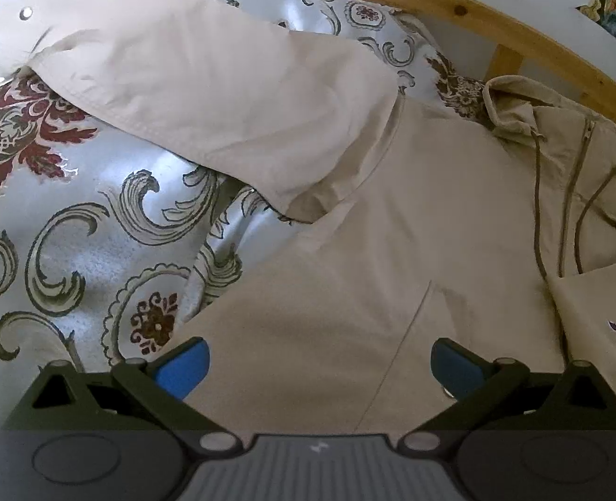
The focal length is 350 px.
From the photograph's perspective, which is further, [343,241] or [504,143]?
[504,143]

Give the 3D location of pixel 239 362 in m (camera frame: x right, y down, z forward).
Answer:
(-0.039, 0.063, 0.187)

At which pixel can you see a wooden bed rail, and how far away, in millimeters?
(480, 20), 410 millimeters

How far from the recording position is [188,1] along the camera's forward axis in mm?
297

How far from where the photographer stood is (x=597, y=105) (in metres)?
0.42

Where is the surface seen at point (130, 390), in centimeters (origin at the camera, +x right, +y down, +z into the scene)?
(-4.5, 3.5, 7.5)

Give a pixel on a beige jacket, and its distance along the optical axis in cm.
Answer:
(410, 231), 28.6 cm

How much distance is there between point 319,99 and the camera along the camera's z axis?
12.24 inches

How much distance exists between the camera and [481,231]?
1.014 feet

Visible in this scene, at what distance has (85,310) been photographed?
16.9 centimetres

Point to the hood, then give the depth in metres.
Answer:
(565, 133), 0.322 metres

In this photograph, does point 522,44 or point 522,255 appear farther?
point 522,44

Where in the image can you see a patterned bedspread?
(73, 231)

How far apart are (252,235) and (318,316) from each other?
7.7 centimetres

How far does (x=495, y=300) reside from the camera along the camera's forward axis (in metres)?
0.27

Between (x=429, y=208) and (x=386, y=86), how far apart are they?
0.466ft

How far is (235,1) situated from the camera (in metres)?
0.31

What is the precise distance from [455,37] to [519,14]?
14.5cm

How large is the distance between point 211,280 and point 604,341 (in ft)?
1.21

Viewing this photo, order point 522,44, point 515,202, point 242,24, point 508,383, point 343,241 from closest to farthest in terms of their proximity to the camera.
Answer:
1. point 508,383
2. point 343,241
3. point 242,24
4. point 515,202
5. point 522,44

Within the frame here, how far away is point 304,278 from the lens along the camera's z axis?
0.791 feet
